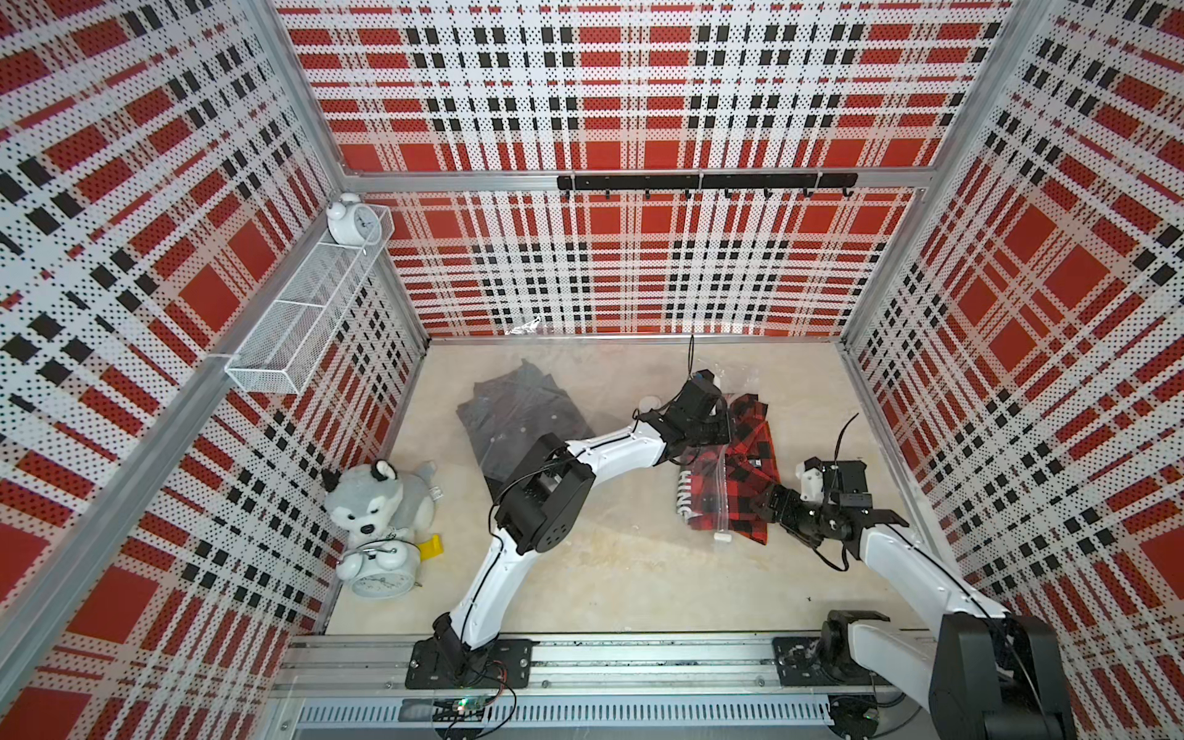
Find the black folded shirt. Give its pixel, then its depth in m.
(507, 407), 1.021 m
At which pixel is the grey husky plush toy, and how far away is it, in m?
(374, 501), 0.739 m
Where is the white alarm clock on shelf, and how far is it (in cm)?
(351, 221), 81.0 cm
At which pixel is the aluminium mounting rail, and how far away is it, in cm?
(565, 666), 76.0 cm
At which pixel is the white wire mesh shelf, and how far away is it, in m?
(285, 346), 0.707 m
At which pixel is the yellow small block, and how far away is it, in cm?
(434, 547), 85.9 cm
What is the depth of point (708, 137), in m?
0.870
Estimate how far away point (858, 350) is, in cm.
126.3
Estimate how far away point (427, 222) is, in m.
1.009
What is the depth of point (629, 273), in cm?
114.1
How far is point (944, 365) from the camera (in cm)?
92.8
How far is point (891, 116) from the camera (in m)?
0.843
